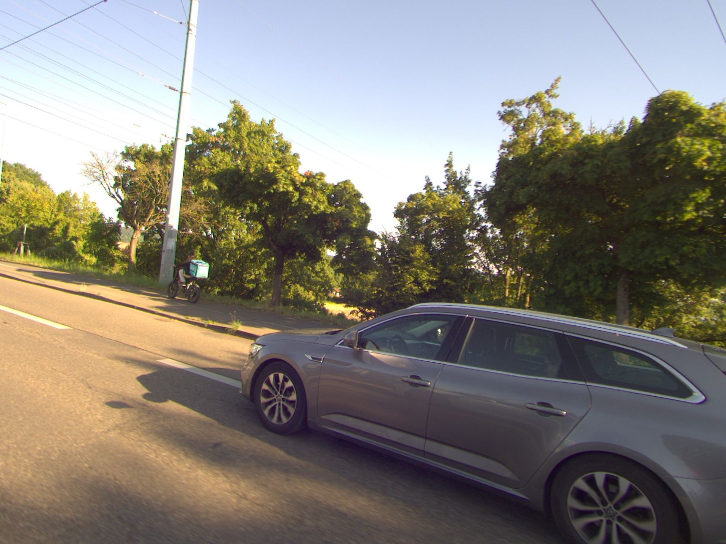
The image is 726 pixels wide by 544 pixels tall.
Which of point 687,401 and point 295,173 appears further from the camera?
point 295,173

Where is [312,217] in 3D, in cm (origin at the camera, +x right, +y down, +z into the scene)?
(-158, -163, 1397)

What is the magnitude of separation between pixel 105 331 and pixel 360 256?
24.8 feet

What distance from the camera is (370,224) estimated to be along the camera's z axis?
14.1 m

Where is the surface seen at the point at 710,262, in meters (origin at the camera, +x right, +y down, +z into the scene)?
(6.53, -0.16, 8.57)

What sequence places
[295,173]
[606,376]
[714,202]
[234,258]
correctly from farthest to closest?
[234,258]
[295,173]
[714,202]
[606,376]

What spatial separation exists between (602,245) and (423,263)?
25.2 ft

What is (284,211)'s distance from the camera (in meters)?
14.0

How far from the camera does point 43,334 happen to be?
7183 mm

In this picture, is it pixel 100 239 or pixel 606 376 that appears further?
pixel 100 239

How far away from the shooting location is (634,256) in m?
8.91

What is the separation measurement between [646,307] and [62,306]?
1364 cm

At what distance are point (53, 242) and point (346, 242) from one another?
28939 millimetres

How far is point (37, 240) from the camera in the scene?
30.5m

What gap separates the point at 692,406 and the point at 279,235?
41.8 feet

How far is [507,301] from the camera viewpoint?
13122 millimetres

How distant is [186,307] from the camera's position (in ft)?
42.3

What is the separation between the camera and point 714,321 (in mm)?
15702

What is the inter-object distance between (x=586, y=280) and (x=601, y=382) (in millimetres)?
7517

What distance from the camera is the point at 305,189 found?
522 inches

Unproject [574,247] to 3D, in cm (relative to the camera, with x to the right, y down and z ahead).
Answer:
(448, -50, 964)

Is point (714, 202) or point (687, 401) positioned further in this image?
point (714, 202)

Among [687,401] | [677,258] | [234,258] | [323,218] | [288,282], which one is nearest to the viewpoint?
[687,401]
